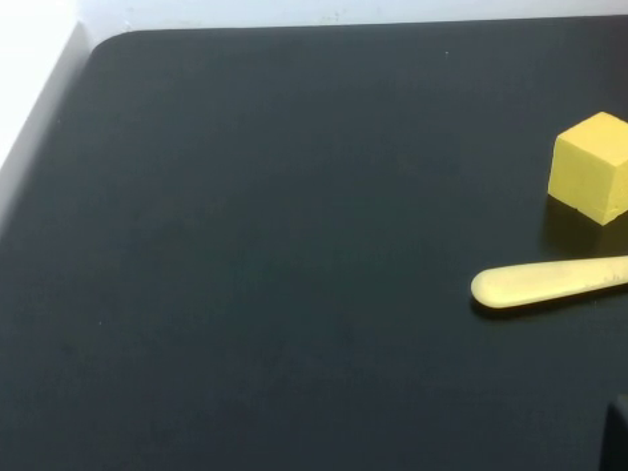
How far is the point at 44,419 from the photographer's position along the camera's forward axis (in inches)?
12.29

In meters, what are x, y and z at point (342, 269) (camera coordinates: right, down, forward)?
(0.013, 0.015, 0.365)

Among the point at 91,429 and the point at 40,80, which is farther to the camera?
the point at 40,80

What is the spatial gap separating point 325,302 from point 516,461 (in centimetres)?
10.8

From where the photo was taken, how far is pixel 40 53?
53.7 cm

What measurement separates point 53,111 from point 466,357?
0.32 metres

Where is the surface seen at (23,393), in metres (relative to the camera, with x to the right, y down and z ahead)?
(-0.114, 0.062, 0.323)

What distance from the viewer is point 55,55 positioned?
1.758 feet

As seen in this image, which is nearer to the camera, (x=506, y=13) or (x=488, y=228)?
(x=488, y=228)

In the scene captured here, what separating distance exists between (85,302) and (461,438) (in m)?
0.17

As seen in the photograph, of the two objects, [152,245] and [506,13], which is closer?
[152,245]

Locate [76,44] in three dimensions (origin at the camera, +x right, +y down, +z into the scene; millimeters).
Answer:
(-161, -130, 562)

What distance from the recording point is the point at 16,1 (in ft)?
1.87

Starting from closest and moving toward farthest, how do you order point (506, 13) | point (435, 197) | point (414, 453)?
1. point (414, 453)
2. point (435, 197)
3. point (506, 13)

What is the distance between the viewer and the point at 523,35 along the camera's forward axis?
528 mm

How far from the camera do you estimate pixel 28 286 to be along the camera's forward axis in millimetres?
371

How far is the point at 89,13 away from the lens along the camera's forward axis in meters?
0.57

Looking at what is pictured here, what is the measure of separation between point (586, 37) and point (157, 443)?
38.2 cm

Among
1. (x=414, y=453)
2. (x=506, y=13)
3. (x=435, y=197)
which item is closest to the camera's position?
(x=414, y=453)

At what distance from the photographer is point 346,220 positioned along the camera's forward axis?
0.39 meters

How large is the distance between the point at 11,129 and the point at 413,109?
23.0 cm

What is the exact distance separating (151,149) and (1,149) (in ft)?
0.27

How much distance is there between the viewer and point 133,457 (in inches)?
11.64
